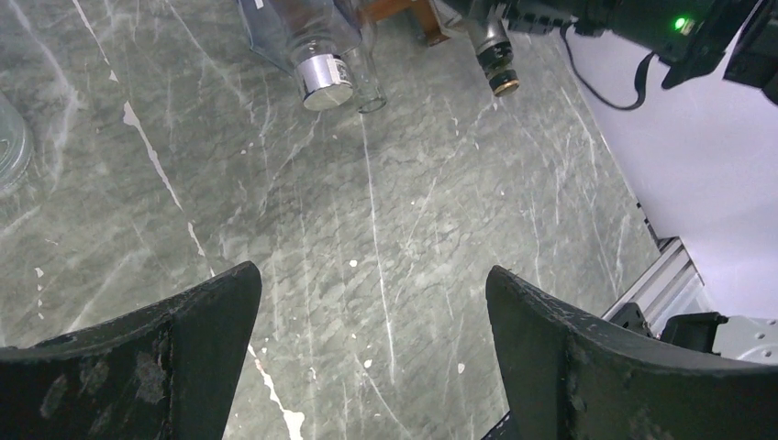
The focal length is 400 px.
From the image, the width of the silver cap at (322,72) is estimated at 32 mm.
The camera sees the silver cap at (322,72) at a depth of 239 mm.
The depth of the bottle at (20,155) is 282 mm.
